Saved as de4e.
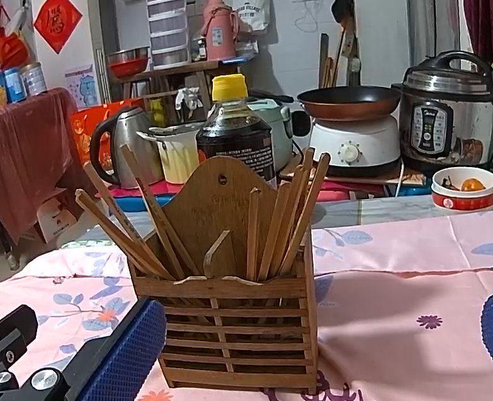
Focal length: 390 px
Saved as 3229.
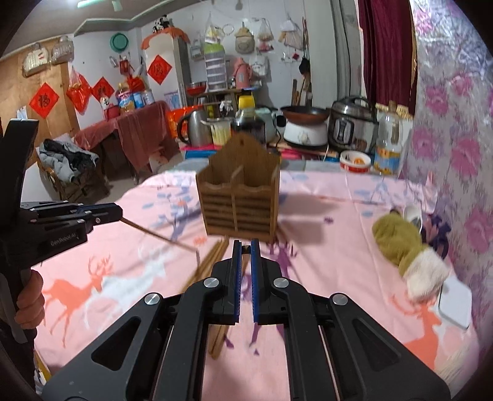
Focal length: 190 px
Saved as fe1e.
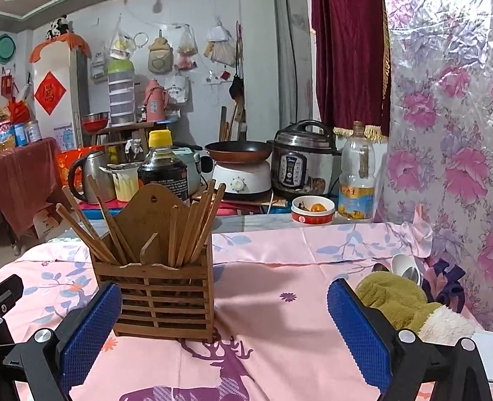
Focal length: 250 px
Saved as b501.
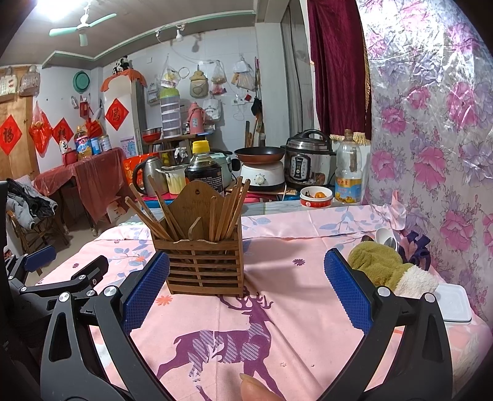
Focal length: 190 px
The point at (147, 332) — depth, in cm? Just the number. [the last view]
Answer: 21.2
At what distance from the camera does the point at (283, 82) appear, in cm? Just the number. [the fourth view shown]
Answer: 190.9
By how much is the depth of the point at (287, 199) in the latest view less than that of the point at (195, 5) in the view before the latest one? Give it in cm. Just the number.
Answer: 101.4
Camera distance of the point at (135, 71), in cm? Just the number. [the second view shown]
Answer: 208.6
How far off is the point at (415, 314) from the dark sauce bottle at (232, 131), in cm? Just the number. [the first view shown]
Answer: 26.5
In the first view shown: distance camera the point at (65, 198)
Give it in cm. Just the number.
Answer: 210.6
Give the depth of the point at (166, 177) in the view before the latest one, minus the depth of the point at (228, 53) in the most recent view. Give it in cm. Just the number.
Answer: -158.4
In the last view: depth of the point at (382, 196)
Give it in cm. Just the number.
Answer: 55.5
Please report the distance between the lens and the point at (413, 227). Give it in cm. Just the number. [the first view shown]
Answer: 54.5
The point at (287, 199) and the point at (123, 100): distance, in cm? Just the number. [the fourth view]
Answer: 235.8
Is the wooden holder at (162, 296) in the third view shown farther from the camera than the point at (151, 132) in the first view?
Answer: no
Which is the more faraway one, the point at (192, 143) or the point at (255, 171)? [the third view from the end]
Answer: point at (192, 143)
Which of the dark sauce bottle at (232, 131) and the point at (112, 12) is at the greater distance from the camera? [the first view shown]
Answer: point at (112, 12)
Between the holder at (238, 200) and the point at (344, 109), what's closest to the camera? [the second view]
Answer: holder at (238, 200)
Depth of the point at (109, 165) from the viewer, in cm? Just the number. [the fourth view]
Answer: 158.9
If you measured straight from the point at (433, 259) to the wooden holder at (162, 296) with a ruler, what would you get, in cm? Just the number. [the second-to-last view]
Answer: 57.9
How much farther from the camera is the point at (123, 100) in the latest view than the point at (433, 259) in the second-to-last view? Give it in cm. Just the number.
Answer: 134.2
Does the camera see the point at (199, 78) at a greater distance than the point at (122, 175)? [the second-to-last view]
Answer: yes
